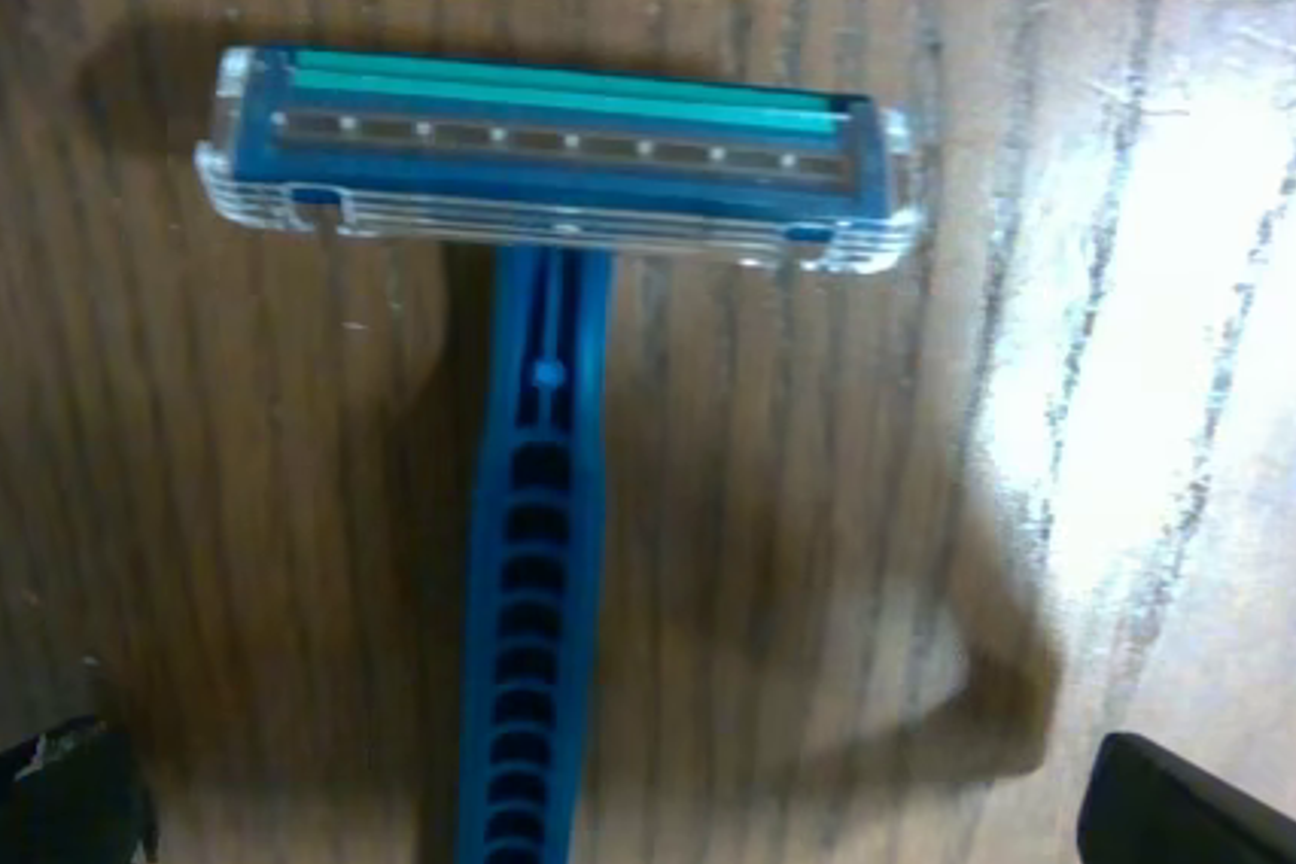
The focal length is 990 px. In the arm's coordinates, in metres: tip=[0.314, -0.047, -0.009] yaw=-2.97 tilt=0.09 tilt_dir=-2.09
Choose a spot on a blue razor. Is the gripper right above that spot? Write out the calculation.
Blue razor: pixel (536, 549)
Where the gripper would land: (592, 776)
Error right in the picture ≈ -0.005 m
Error up in the picture ≈ 0.030 m
Picture right, in the arm's axes = (cos(yaw), sin(yaw)) = (cos(-2.97), sin(-2.97)) = (-0.985, -0.171)
Picture up, in the arm's axes = (-sin(yaw), cos(yaw)) = (0.171, -0.985)
Move = error right × picture right + error up × picture up = -0.005 × (-0.985, -0.171) + 0.030 × (0.171, -0.985) = (0.010, -0.029) m
New position = tip + move = (0.314, -0.047) + (0.010, -0.029) = (0.324, -0.076) m
Length of the move = √(0.010² + (-0.029)²) = 0.031 m
Lined up (within 0.02 m)? 0.031 ≥ 0.02, so no
